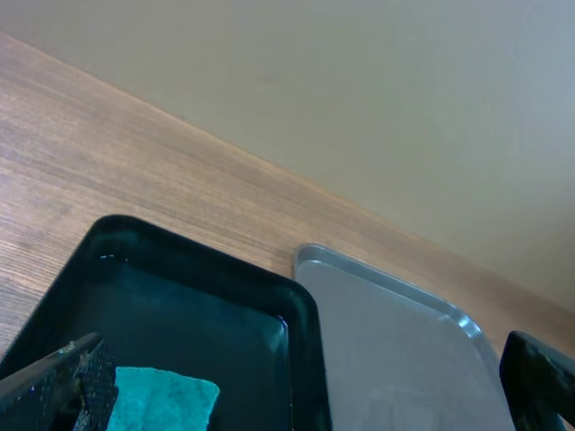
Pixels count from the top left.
Q: i need the depth for the spot at pixel x=399, y=231
Use centimeters. Answer in a sentence.
A: The depth is 69.0 cm.
Q: depth of the spot at pixel x=68, y=274
Use centimeters. Answer in a sentence.
A: That's 24.8 cm.
Q: Range to the spot at pixel x=295, y=195 (centimeters)? Tell me briefly.
A: 58.4 cm.
Q: So how much further back is the spot at pixel x=446, y=290 than the spot at pixel x=48, y=267, then (centimeters)? Tell me briefly.
A: Looks like 31.1 cm.
Q: Check whether the distance from the camera to the spot at pixel x=83, y=311 exceeds 47 cm. Reply YES or NO.
A: NO
Q: I'd like the distance from the camera to the spot at pixel x=72, y=30. Use centimeters. Tell me briefly.
A: 51.8 cm or so.
Q: How far is the spot at pixel x=399, y=231 to the spot at pixel x=295, y=195 (centimeters)? Tell me briefly.
A: Roughly 22.5 cm in a straight line.
Q: How far is it from the spot at pixel x=48, y=267 over to the spot at pixel x=83, y=311 (centimeters)? Tell me briefly.
A: ~4.5 cm
